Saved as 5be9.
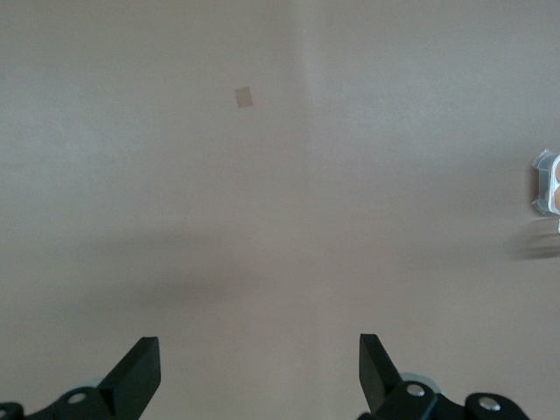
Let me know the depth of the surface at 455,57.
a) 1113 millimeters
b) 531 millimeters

b)

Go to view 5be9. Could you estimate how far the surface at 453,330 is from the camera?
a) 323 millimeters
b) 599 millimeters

b)

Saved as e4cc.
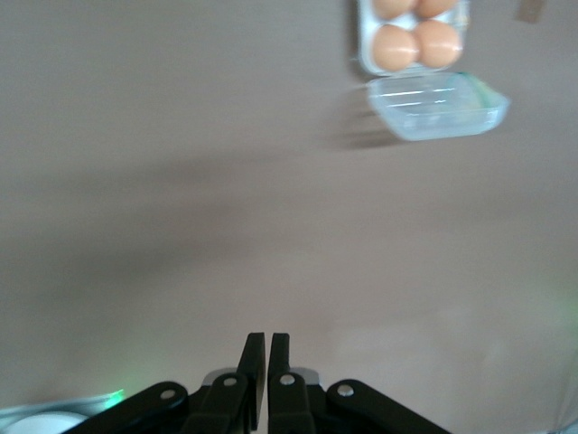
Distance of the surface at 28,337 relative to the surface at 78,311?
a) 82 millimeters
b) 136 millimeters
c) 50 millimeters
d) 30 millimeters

a)

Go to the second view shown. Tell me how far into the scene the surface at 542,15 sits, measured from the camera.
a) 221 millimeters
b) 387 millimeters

b)

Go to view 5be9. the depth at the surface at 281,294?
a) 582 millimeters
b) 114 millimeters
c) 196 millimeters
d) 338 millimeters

a)

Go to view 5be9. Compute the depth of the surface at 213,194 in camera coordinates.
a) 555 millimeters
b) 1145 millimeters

a)

